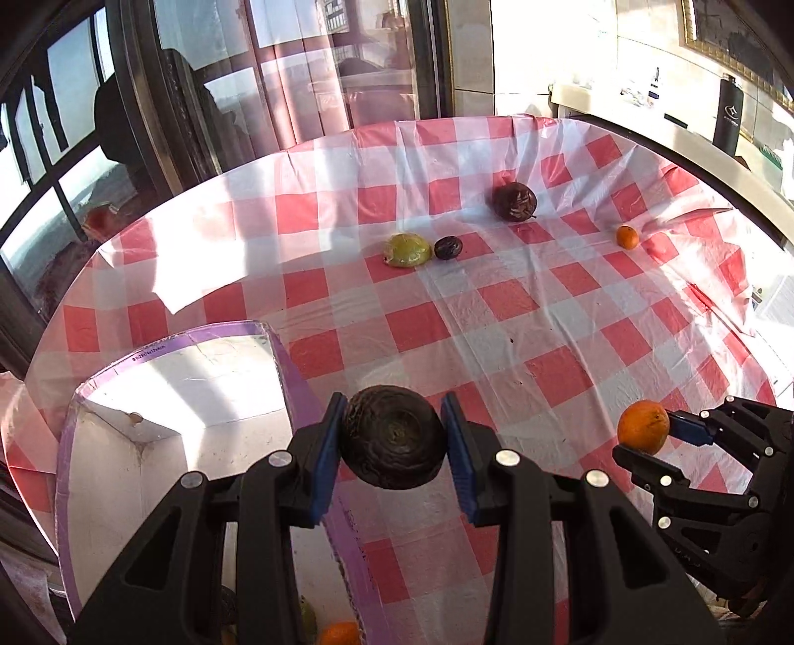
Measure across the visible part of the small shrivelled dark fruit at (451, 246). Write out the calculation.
Physical size ≈ 3.9 cm
Edge pixels: (433, 252), (462, 243)
Size in the image = √((462 - 433)² + (252 - 243)²) = 30 px
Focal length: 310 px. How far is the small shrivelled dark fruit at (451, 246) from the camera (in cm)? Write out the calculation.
Distance from the camera = focal length × physical size / size in the image = 310 × 3.9 / 30 = 40.3 cm
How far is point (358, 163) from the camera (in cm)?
35.1
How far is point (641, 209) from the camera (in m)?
0.349
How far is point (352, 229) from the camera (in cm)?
41.0
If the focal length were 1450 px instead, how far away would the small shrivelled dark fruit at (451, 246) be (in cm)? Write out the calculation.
Distance from the camera = focal length × physical size / size in the image = 1450 × 3.9 / 30 = 188.5 cm
